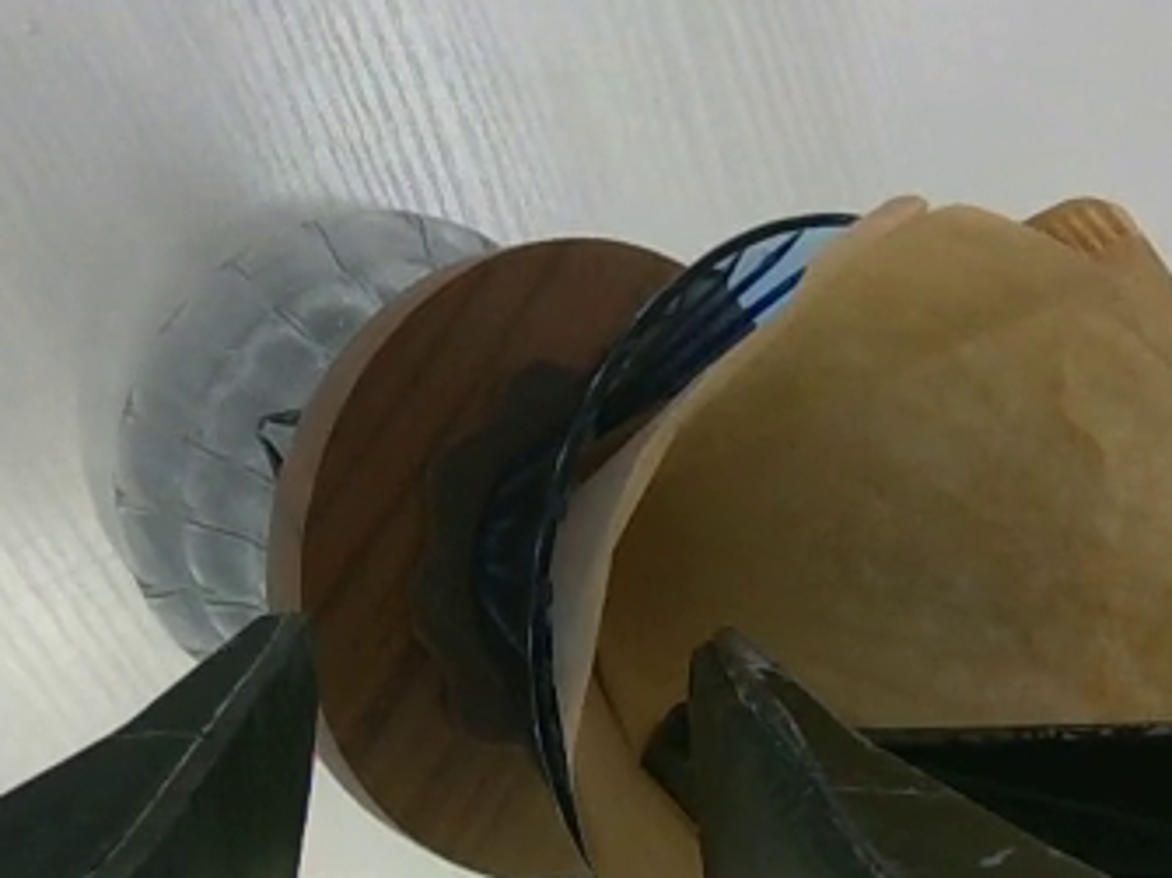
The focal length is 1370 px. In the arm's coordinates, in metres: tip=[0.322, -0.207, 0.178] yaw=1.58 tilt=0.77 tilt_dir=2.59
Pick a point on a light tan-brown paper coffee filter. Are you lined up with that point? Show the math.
Light tan-brown paper coffee filter: at (953, 487)
Going straight down, the gripper lands at: (328, 543)
Gap right in the image ≈ 0.069 m
Gap up in the image ≈ 0.011 m
Image right, in the arm's axes = (cos(yaw), sin(yaw)) = (cos(1.58), sin(1.58)) = (-0.009, 1.000)
Image up, in the arm's axes = (-sin(yaw), cos(yaw)) = (-1.000, -0.009)
Move = gap right × image right + gap up × image up = 0.069 × (-0.009, 1.000) + 0.011 × (-1.000, -0.009) = (-0.012, 0.069) m
New position = tip + move = (0.322, -0.207) + (-0.012, 0.069) = (0.310, -0.138) m
Distance to move = √((-0.012)² + 0.069²) = 0.070 m
Lined up (within 0.02 m)? 0.070 ≥ 0.02, so no
